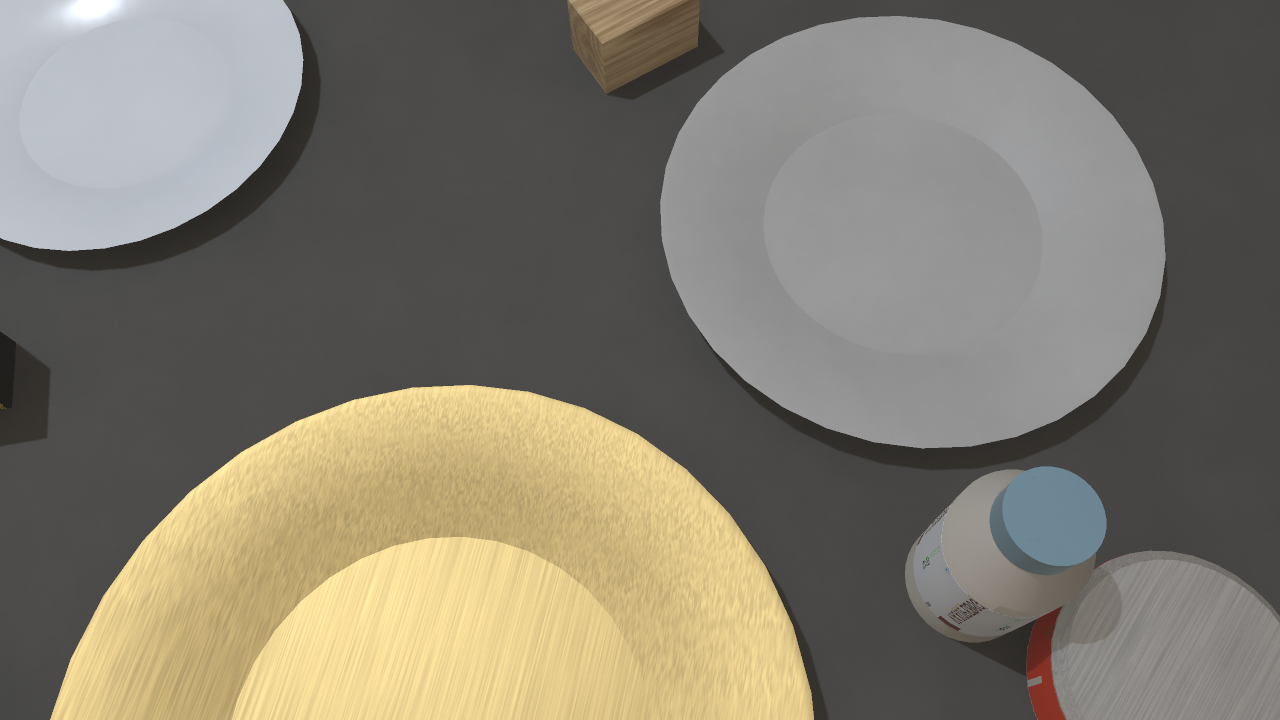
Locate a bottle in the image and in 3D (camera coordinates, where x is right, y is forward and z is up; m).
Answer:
[1006, 552], at (0.110, 0.306, -0.058)

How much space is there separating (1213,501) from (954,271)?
5.28 inches

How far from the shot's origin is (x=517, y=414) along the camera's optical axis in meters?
0.398

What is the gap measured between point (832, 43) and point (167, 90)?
1.026 feet

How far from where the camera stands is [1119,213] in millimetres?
434

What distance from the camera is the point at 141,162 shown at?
0.468 metres

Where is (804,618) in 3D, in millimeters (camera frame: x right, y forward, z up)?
(62, 384, -97)

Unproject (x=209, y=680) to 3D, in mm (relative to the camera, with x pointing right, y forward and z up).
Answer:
(-157, 373, -117)

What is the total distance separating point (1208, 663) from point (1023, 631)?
6.1cm

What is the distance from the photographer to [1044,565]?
29.7cm

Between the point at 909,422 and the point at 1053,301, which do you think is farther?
the point at 1053,301

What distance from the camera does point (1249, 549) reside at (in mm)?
390

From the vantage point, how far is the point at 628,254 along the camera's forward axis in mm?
448

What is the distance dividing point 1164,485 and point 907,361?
109mm

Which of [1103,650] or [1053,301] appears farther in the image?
[1053,301]

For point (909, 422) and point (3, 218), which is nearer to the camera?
point (909, 422)

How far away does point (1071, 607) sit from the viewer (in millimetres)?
351

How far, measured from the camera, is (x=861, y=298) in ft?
1.417
